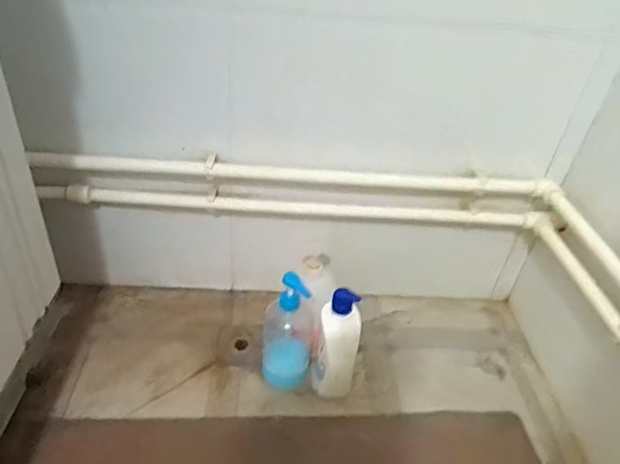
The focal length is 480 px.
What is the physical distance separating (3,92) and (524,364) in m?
1.05

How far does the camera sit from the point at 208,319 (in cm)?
105.1

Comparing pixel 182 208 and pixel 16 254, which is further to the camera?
pixel 182 208

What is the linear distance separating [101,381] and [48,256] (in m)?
0.28

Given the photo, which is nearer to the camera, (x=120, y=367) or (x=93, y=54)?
(x=93, y=54)

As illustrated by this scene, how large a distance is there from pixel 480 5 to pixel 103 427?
1010mm

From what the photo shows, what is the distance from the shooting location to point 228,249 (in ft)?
3.45

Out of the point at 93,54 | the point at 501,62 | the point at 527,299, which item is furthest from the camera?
the point at 527,299

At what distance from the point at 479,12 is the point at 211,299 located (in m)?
0.79

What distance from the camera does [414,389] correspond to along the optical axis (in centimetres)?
96.2

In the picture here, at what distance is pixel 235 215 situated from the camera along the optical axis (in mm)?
1008

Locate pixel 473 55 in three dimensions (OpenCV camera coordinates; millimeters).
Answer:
(307, -333, 927)

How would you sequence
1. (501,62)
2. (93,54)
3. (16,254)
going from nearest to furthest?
(16,254)
(93,54)
(501,62)

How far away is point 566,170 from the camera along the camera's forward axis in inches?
36.56

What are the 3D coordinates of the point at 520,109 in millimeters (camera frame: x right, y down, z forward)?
(399, -233, 933)

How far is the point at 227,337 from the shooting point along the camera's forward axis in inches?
39.52

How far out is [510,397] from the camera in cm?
96.0

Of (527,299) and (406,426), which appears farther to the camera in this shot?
(527,299)

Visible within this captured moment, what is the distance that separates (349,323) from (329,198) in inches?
11.90

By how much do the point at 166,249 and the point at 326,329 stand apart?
1.360 feet

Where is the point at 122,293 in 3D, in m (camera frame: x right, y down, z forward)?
(-0.425, 0.139, 1.084)

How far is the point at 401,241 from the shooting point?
3.606ft

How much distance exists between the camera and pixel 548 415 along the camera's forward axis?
0.94m
